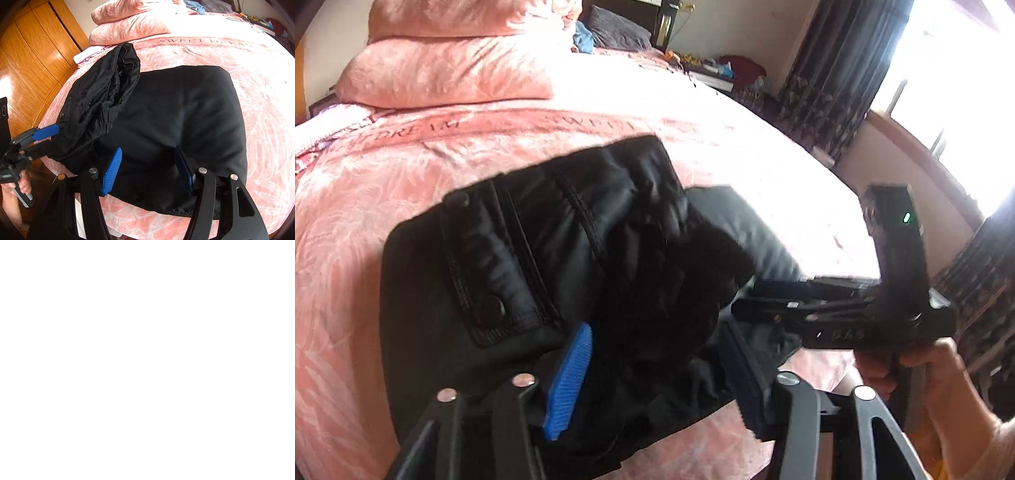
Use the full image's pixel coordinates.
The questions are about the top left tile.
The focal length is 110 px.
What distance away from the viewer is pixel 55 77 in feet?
4.253

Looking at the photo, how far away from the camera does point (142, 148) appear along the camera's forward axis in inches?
4.85

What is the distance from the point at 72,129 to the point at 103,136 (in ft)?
0.155

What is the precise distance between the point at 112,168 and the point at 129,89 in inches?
4.42

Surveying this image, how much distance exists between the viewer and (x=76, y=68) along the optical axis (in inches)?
66.06

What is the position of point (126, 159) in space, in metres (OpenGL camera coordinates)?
(-0.025, -0.043, -0.124)

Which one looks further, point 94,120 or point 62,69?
point 62,69

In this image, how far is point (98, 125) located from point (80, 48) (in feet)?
8.066

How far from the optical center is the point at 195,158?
0.101m

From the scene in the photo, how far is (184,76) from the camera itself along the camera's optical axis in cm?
14.9

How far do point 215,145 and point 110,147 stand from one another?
0.122 meters

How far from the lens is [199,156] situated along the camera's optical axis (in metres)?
0.100

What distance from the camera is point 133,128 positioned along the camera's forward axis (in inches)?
5.46

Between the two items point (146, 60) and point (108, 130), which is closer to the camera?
point (108, 130)

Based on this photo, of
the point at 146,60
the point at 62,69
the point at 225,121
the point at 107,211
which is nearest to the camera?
the point at 225,121

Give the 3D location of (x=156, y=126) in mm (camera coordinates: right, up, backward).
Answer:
(9, -6, -129)

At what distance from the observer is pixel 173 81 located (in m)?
0.151
